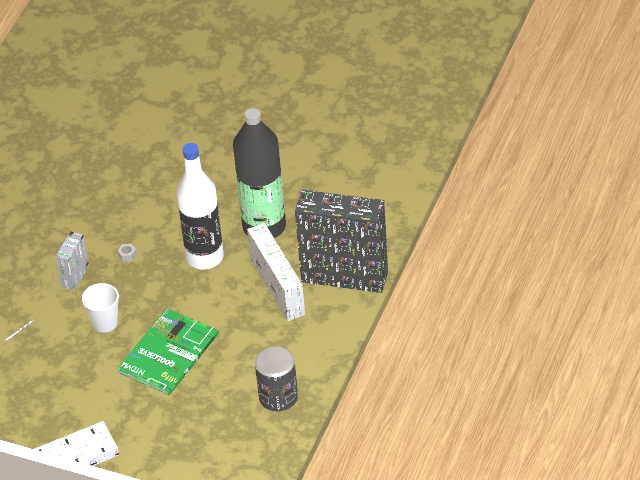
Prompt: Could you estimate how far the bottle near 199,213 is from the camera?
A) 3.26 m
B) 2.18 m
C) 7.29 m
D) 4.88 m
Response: D

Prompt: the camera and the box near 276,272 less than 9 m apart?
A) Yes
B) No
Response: A

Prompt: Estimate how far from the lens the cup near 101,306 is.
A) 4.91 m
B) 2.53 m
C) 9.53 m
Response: A

